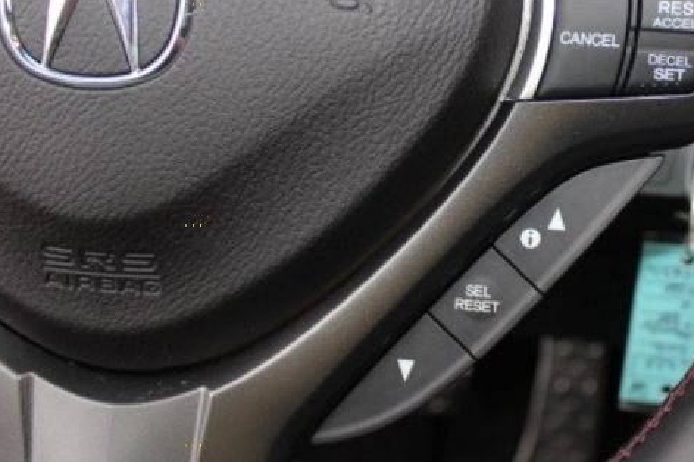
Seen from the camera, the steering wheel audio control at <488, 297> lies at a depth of 55.2 cm.
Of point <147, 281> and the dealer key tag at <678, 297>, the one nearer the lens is point <147, 281>.
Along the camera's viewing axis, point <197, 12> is 52.8 cm out.
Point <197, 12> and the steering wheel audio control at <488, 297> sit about 10.7 cm from each other.
